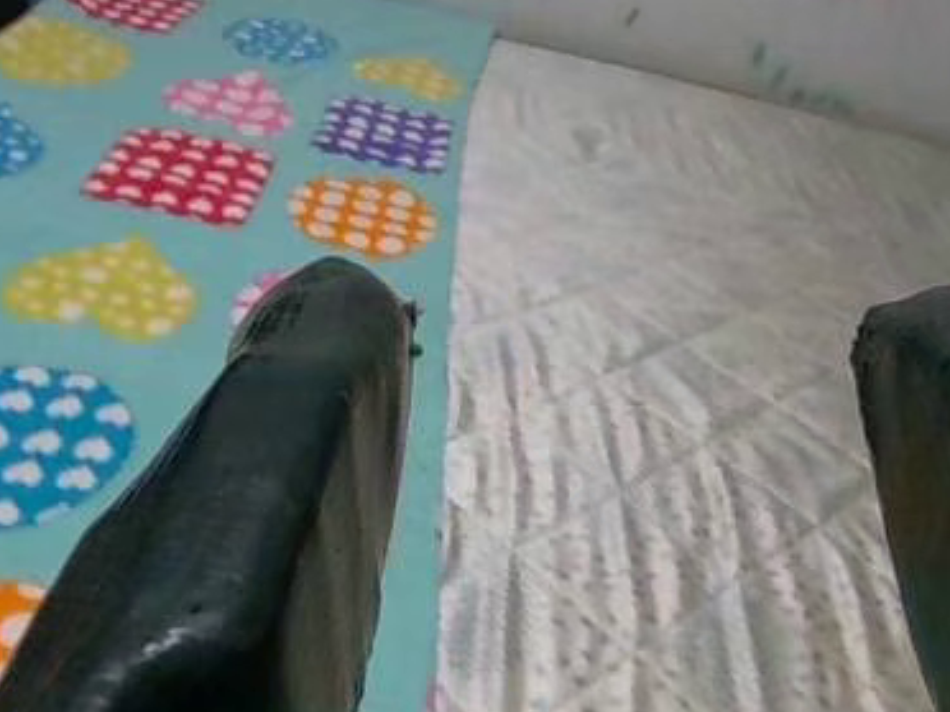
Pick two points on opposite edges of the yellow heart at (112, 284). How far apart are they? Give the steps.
True size ≈ 12.1 cm
Endpoints: (24, 267), (194, 301)
Size in the image = √((194 − 24)² + (301 − 267)²) = 173 px
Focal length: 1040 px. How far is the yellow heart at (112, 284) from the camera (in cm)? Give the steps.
Distance from the camera = focal length × true size / size in the image = 1040 × 12.1 / 173 = 72.7 cm
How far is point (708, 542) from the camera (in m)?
0.67
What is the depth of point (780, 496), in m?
0.72
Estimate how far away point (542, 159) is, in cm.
110.4
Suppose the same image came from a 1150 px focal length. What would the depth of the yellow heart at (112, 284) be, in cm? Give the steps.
Distance from the camera = focal length × true size / size in the image = 1150 × 12.1 / 173 = 80.4 cm
